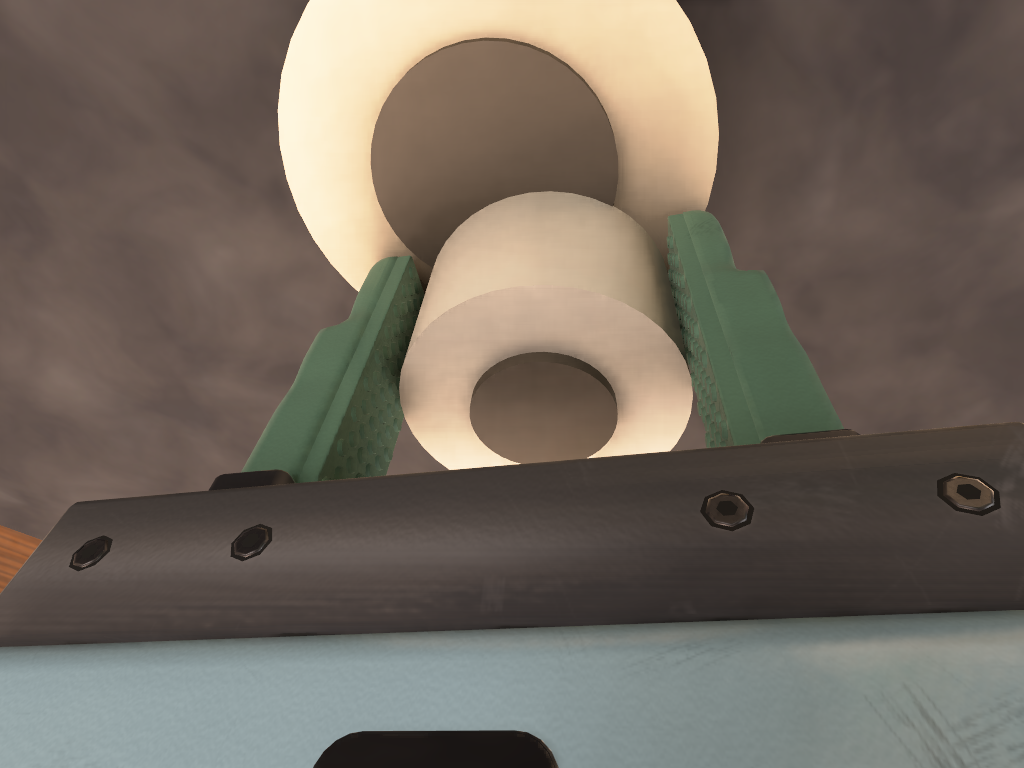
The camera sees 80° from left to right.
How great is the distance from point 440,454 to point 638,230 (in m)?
0.07

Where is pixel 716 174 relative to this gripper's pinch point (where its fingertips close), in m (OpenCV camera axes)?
(0.052, -0.033, 0.027)

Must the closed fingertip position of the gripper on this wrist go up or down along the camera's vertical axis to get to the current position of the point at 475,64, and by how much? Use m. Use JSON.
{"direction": "up", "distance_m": 0.035}

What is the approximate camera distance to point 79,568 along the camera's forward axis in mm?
70

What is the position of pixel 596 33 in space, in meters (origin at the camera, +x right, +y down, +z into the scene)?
(0.016, -0.067, 0.117)

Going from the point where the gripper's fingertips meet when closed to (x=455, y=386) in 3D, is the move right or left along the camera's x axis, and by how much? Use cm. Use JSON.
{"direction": "left", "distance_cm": 1.9}

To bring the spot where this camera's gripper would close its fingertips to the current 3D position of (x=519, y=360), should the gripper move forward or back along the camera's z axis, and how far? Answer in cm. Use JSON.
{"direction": "back", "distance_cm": 3.4}

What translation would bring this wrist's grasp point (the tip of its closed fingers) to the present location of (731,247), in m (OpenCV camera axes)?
(0.061, -0.015, 0.041)

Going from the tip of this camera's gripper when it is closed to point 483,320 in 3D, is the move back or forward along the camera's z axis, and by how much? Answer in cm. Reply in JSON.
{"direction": "back", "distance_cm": 3.7}

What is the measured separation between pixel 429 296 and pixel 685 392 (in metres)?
0.06

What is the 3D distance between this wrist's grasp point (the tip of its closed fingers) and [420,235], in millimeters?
30

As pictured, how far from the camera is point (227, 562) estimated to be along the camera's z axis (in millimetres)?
66

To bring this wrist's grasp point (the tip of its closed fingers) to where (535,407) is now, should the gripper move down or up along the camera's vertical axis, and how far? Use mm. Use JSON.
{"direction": "down", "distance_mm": 32}

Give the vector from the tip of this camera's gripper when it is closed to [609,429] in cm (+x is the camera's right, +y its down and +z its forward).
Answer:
(1.3, 3.7, -2.5)

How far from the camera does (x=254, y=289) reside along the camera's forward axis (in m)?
0.21

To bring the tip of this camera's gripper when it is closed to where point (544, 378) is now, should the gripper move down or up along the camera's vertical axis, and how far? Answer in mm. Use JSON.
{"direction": "down", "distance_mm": 26}

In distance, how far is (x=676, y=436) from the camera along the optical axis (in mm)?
130

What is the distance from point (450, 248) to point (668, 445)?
0.06 metres

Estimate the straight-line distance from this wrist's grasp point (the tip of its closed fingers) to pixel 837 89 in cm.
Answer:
9.3

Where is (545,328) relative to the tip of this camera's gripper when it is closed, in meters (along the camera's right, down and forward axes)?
(-0.001, 0.017, -0.037)
